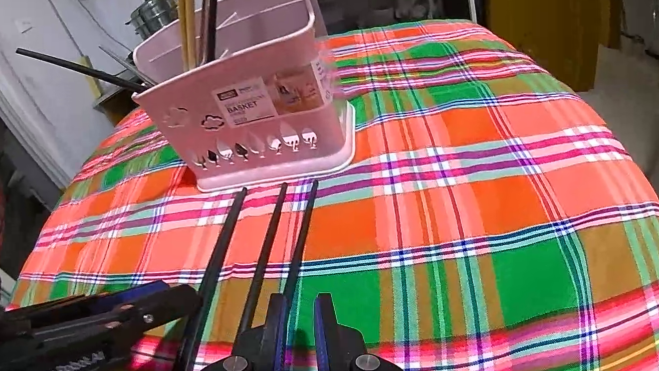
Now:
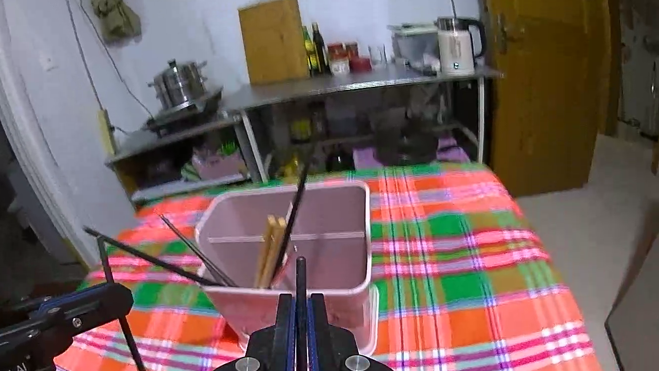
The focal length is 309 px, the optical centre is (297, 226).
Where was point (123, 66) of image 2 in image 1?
[98, 13]
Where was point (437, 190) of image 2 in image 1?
[419, 36]
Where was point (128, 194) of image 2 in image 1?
hidden
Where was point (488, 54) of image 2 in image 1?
out of view
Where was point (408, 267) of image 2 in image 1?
[387, 84]
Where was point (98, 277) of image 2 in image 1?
[75, 182]
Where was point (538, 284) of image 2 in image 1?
[546, 90]
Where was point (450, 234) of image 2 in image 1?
[434, 57]
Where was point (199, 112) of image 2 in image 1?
hidden
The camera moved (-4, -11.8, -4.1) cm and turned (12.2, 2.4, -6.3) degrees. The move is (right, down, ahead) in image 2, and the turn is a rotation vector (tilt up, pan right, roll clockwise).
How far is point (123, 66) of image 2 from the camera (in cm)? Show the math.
Match in image 1: (98, 13)
Lens distortion: too large to triangulate
Estimated depth: about 136.1 cm
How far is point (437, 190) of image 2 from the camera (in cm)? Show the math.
Match in image 1: (419, 36)
Lens distortion: too large to triangulate
Estimated depth: about 46.5 cm
